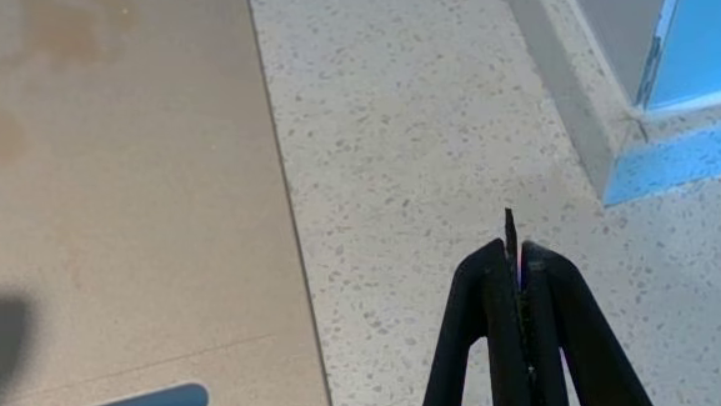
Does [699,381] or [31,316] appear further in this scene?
[31,316]

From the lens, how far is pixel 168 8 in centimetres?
46.6

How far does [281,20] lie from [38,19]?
13.5 cm

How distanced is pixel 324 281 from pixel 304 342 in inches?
1.23

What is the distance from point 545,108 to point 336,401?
180 mm

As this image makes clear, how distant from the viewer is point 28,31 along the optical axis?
1.536ft

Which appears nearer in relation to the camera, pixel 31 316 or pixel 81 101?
pixel 31 316

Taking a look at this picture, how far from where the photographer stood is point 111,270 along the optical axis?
387 mm

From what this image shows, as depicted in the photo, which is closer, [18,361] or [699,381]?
[699,381]

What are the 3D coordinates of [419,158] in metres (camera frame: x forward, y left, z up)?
(0.399, -0.030, 0.021)

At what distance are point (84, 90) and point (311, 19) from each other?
125mm

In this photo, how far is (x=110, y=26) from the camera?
1.522ft

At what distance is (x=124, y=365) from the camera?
0.361m

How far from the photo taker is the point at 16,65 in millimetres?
458

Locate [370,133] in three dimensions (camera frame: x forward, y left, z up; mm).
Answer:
(410, -6, 34)

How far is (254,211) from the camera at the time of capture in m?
0.393

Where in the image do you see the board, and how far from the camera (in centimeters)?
(15, 220), 40.7 centimeters

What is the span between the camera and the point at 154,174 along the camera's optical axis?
16.19 inches
